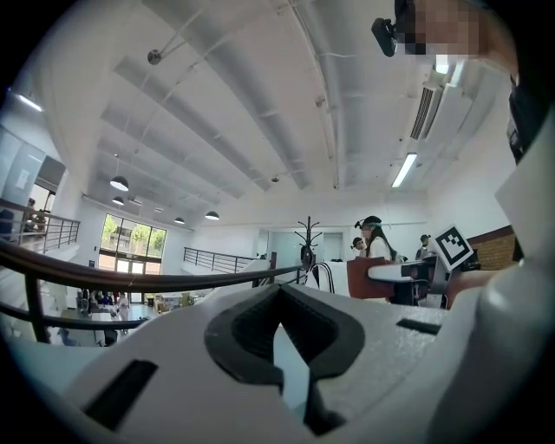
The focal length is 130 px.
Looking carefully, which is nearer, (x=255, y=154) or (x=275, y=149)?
(x=275, y=149)

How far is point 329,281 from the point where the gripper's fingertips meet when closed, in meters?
0.71

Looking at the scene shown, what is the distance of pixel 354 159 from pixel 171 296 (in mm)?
8716

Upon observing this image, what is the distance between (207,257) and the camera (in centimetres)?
534.6

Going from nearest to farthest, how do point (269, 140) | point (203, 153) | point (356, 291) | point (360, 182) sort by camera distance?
point (356, 291)
point (269, 140)
point (203, 153)
point (360, 182)

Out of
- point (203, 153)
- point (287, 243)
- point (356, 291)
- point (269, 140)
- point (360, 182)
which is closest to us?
point (356, 291)

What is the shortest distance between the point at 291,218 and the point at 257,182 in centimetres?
179.6

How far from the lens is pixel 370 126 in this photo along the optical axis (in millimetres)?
1984

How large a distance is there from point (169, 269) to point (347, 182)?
27.542 ft

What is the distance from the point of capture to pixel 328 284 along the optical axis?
2.233ft

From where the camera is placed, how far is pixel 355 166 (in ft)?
10.69

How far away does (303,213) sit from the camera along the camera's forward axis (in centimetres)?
447.0

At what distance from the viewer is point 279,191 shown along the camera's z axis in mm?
5072

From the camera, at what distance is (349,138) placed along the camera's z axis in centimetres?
242.8

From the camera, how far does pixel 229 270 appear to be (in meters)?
4.90

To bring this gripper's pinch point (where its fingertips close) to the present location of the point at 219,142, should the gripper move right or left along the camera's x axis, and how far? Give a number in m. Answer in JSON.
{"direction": "left", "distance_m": 1.560}

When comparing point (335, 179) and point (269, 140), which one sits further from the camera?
point (335, 179)

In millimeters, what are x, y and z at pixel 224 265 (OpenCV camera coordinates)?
(-2263, 1930, 5059)

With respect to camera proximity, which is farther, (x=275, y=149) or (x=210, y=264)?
(x=210, y=264)

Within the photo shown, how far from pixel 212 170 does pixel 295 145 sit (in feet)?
9.68

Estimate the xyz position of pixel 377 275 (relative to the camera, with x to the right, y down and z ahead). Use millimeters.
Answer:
(169, 95, 182)

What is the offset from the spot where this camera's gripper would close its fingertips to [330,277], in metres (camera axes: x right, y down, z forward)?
(0.296, 0.287, 0.586)

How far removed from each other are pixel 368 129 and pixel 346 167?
1.34 meters

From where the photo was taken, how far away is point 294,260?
4.80m

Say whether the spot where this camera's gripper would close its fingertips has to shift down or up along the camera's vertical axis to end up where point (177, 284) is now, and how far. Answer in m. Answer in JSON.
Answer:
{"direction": "down", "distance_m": 0.279}

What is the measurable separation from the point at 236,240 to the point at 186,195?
2.95 metres

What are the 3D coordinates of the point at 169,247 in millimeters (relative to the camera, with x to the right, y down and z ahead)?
(-5318, 1371, 5243)
